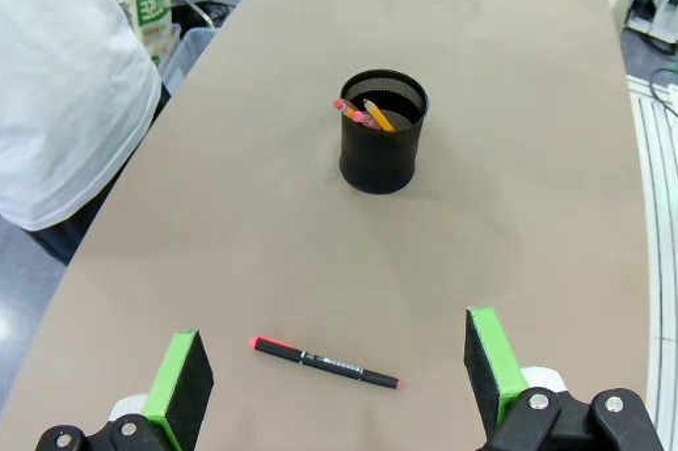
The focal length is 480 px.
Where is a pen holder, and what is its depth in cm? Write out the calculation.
Position in the image: (377, 157)
Endpoints: (382, 193), (384, 70)
Size in pixels = sqrt((384 - 382)**2 + (193 - 70)**2) = 123 px
Real size ~ 12.6 cm
Depth = focal length * real size / size in pixels = 480 * 12.6 / 123 = 49.2 cm
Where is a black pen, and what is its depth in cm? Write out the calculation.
Position in the image: (261, 344)
Endpoints: (251, 340), (401, 387)
Size in pixels = sqrt((401 - 251)**2 + (387 - 340)**2) = 157 px
Real size ~ 13.7 cm
Depth = focal length * real size / size in pixels = 480 * 13.7 / 157 = 41.9 cm
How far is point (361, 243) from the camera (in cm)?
46.7
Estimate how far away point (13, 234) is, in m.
1.586
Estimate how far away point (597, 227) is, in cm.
46.6
